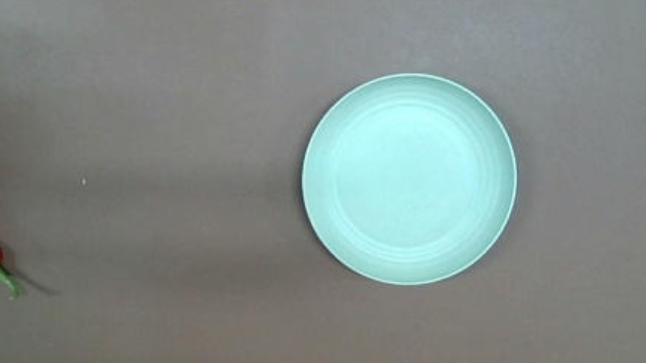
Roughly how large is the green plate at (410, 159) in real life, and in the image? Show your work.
True size: about 22.5 cm
Edge pixels: (302, 179), (516, 179)
Apparent size = 516 - 302 = 214 px
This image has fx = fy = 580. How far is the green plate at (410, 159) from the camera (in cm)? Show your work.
Depth = focal length * true size / apparent size = 580 * 22.5 / 214 = 61.0 cm
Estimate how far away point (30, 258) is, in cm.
66.2
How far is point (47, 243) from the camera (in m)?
0.659
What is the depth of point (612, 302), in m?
0.645
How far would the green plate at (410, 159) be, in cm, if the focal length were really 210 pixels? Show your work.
Depth = focal length * true size / apparent size = 210 * 22.5 / 214 = 22.1 cm
